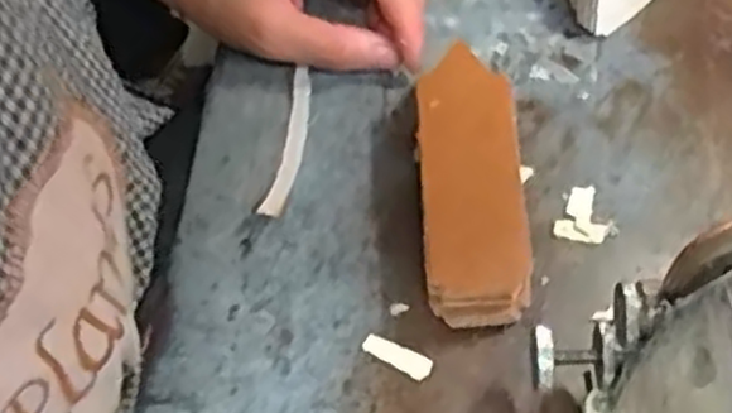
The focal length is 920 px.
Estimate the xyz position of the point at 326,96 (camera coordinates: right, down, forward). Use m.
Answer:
(-0.016, -0.048, 0.423)

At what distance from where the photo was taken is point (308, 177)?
1.326 ft

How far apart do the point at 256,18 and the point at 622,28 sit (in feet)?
0.551

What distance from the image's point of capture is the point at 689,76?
1.357 feet

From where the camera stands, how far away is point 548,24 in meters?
0.433

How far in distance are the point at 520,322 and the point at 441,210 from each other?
5.5 cm

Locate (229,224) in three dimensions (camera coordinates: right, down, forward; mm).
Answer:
(-56, 8, 393)

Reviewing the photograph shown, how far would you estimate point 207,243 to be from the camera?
0.390 meters

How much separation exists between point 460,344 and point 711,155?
14.1 centimetres

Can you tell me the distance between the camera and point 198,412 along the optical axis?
1.155ft

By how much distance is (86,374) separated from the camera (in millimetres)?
276

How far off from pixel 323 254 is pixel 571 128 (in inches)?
4.85

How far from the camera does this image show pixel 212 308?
1.232 feet

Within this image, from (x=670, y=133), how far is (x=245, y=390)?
0.696 ft

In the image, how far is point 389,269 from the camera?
0.377m

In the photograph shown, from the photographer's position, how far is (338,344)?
1.189 ft

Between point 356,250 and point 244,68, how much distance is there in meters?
0.104

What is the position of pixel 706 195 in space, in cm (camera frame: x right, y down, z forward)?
(14.7, -0.5, 38.3)
